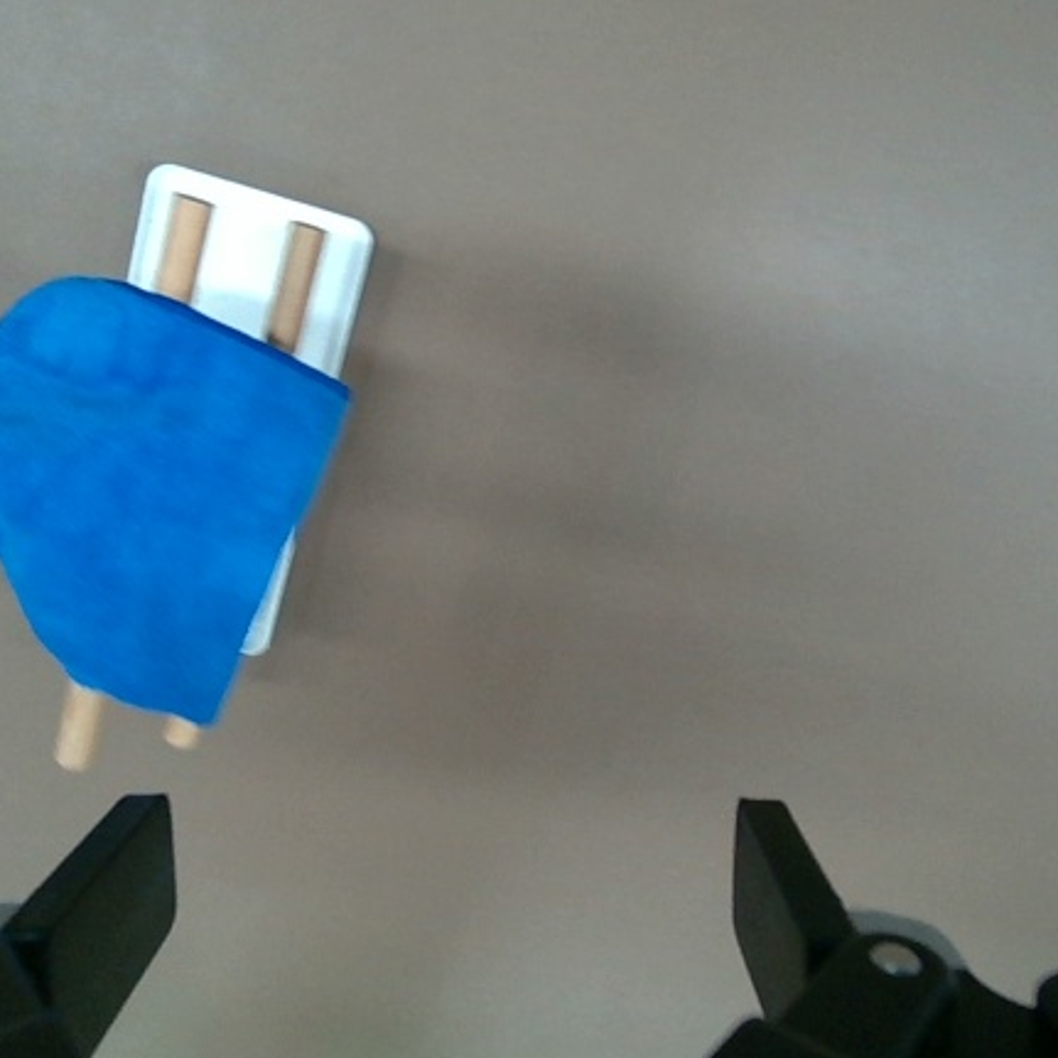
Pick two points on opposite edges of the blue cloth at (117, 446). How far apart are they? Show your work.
Physical size ≈ 13.7 cm
Opposite edges: (37, 631), (180, 306)
Size in the image = sqrt((180 - 37)^2 + (631 - 306)^2) = 355 px
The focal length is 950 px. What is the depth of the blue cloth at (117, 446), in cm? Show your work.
Distance = focal length * physical size / size in the image = 950 * 13.7 / 355 = 36.7 cm
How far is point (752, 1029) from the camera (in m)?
0.088
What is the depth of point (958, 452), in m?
0.575
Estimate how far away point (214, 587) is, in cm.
37.0
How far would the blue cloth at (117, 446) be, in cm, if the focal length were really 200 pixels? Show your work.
Distance = focal length * physical size / size in the image = 200 * 13.7 / 355 = 7.7 cm
